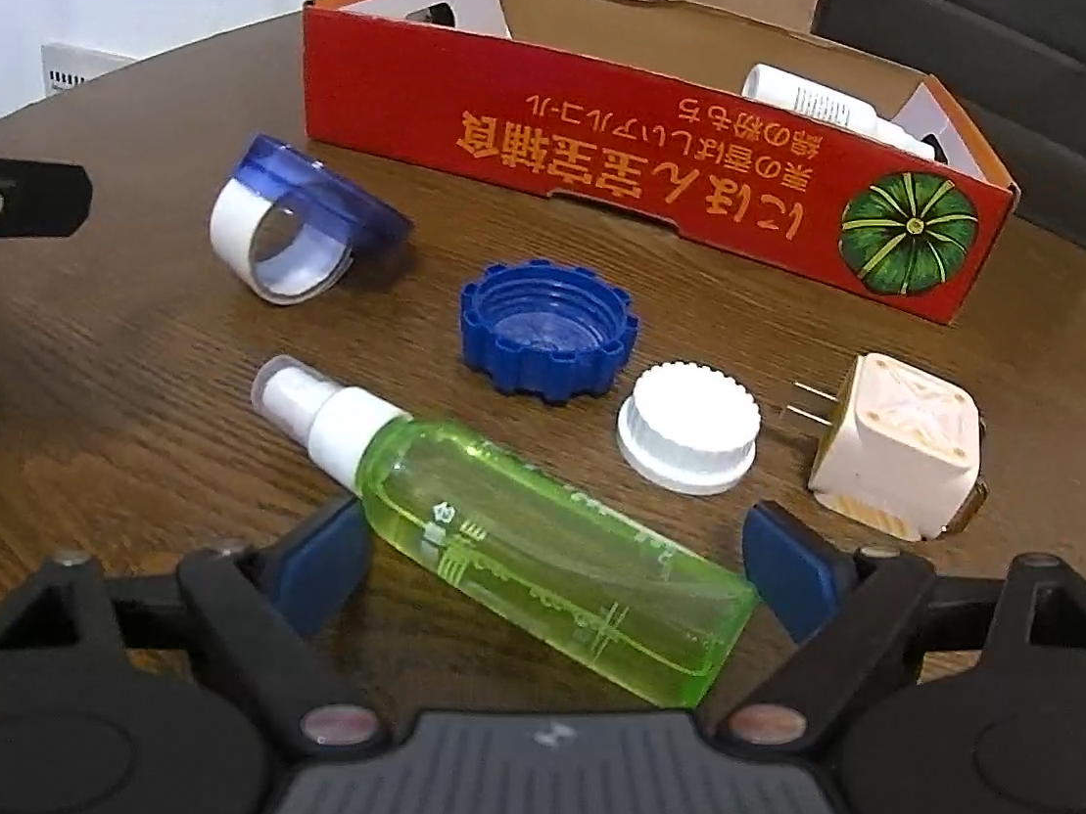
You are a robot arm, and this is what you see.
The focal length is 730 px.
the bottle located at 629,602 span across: 26 millimetres.
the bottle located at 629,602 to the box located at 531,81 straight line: 232 millimetres.
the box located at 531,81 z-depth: 290 millimetres.
